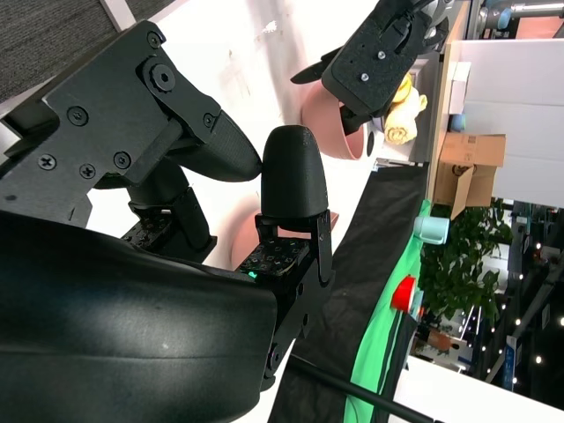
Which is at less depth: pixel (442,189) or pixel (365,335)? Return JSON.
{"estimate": "pixel (365,335)"}

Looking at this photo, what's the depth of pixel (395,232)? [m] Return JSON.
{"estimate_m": 0.976}

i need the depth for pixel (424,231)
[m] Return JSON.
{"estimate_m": 0.988}

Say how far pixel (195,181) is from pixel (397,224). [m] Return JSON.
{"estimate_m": 0.789}

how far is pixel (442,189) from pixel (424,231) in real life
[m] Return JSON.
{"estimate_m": 1.016}

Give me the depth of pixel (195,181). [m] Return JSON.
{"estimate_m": 0.310}

